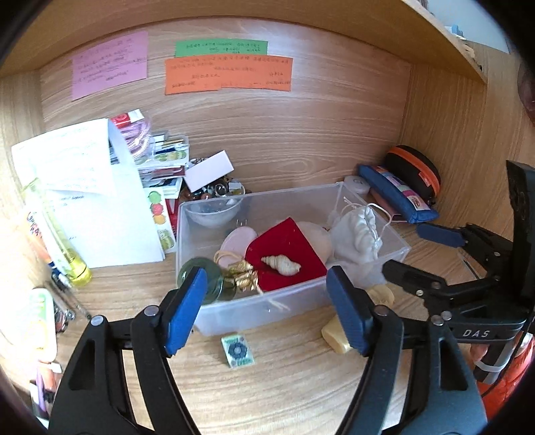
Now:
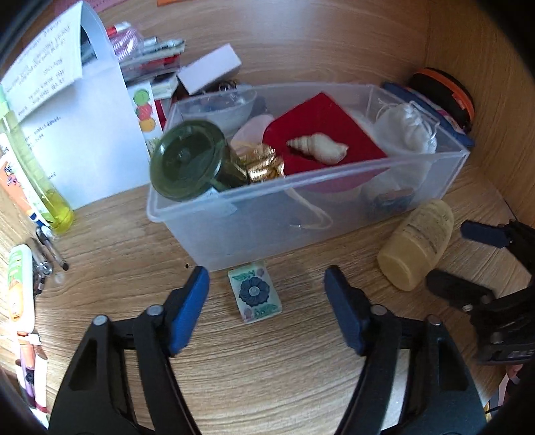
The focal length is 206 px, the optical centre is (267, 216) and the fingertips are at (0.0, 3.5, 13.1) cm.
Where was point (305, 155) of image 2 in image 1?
[272, 269]
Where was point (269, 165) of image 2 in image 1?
[249, 277]
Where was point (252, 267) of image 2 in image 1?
[237, 336]
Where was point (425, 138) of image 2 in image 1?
[370, 243]
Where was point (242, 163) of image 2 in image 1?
[231, 273]
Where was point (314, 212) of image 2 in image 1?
[277, 306]
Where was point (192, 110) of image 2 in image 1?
[194, 209]
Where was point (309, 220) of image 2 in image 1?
[274, 310]
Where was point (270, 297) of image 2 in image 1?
[247, 354]
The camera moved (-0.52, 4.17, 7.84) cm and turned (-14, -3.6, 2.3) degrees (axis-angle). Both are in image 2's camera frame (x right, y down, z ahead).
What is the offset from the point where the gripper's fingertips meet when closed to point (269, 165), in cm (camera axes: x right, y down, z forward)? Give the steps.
In image 1: (249, 277)
Lens distortion: small
With the camera's turn undone = (249, 277) rotated by (14, 3.6, -2.3) degrees = (264, 225)
Shift in y = 225 - 165 = 60 px
Pixels from centre = 225 - 216 = 9 px
Depth = (focal length · move down - pixels from centre · move ahead) / shift = (206 · 4.17 - 9 · 7.84) / 60 = (859.02 - 70.56) / 60 = 788.46 / 60 = 13.1 cm
Right of the camera ≈ 0.1 cm
Down from the camera ≈ -3.4 cm
From the fingertips = (right, down, depth) - fingertips = (0.1, -3.4, 13.1) - (0.0, 3.5, 13.1) = (0.1, -6.9, 0.0) cm
Would closing now pinch that exact spot? no
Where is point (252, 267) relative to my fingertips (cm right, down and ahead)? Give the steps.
In image 1: (237, 336)
Lens distortion: too large to triangulate
Depth by eye ≈ 13.0 cm
Right of the camera = (x - centre x) · depth / focal length = (252 - 267) · 13.0 / 206 = -0.9 cm
Down from the camera = (y - centre y) · depth / focal length = (267 - 216) · 13.0 / 206 = 3.2 cm
From the fingertips = (right, down, depth) - fingertips = (-0.9, 3.2, 13.0) - (0.0, 3.5, 13.1) = (-0.9, -0.3, -0.1) cm
Would closing now pinch that exact spot? yes
